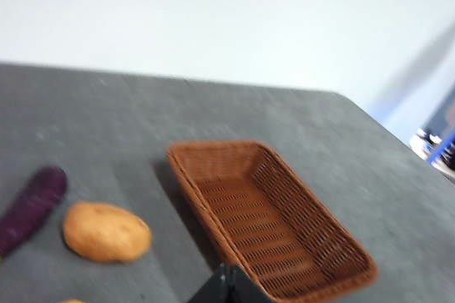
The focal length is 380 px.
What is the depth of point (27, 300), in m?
0.37
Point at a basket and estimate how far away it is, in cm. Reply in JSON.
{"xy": [268, 225], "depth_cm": 55.8}
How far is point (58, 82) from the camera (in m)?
0.67
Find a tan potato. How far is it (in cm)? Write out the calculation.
Pixel: (101, 231)
Edges: (64, 229), (150, 235)
Size in the image = sqrt((150 - 64)^2 + (235 - 229)^2) = 86 px
Actual size: about 9.0 cm
Distance = focal length * actual size / size in the image = 380 * 9.0 / 86 = 39.8 cm
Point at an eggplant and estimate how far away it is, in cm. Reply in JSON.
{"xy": [45, 188], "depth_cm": 43.4}
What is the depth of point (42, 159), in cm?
51.3
